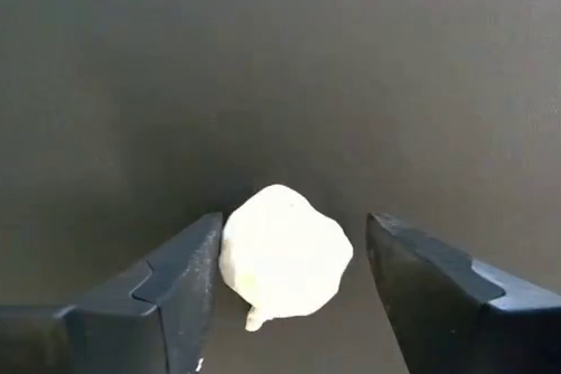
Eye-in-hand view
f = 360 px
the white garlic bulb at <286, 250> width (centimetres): 4
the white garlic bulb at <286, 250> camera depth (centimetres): 10
